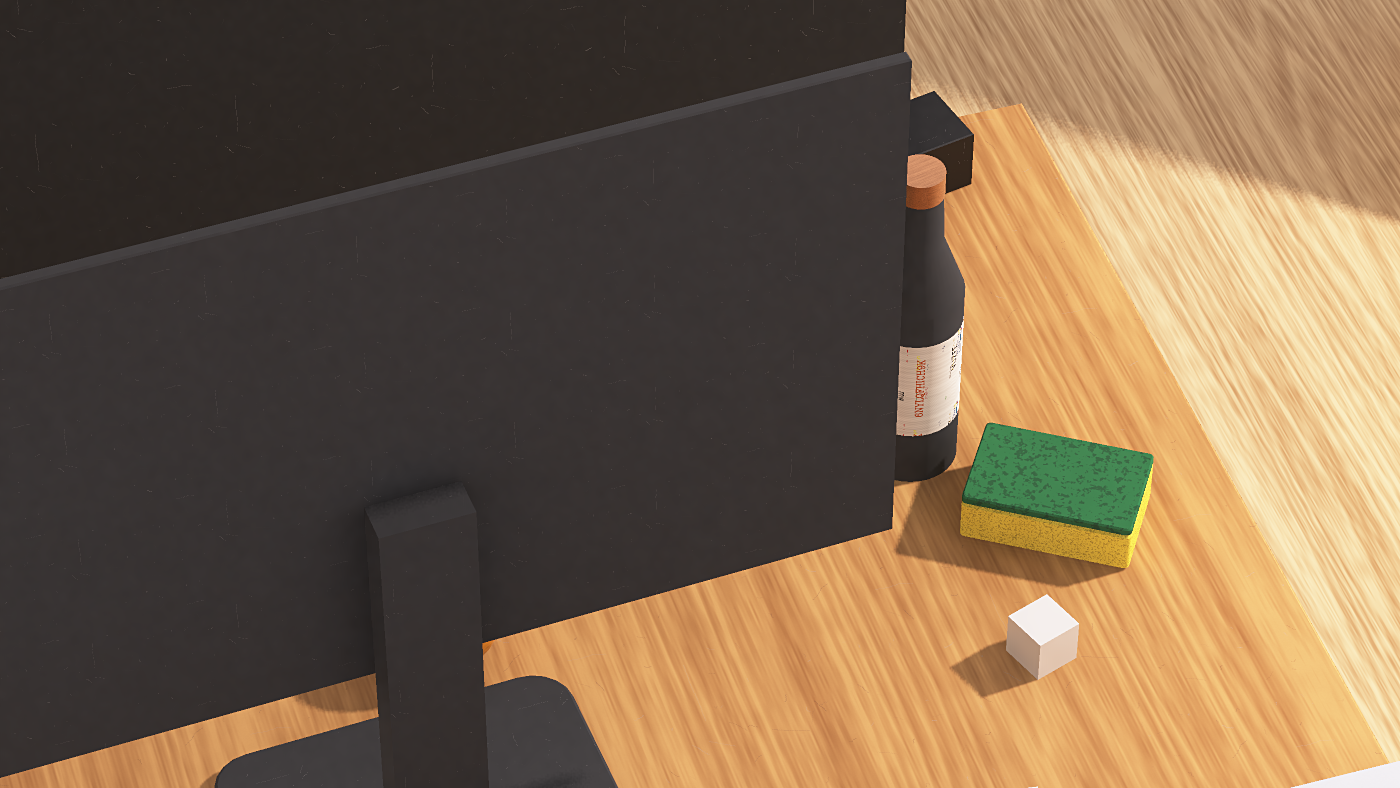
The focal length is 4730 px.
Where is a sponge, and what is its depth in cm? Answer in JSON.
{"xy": [1056, 495], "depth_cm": 287.8}
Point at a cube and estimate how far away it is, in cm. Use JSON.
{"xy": [1042, 637], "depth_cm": 280.1}
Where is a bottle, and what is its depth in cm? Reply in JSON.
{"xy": [928, 331], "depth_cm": 284.7}
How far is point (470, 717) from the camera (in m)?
2.636
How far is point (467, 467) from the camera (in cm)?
253.9
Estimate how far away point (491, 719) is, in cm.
278.1
